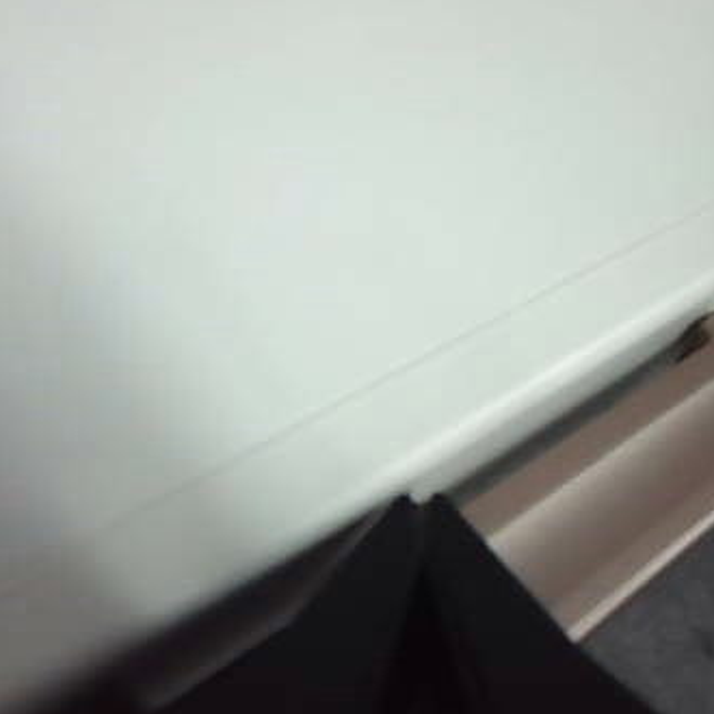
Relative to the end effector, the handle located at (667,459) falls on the right.
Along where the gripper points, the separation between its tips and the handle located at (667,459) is 24 mm.
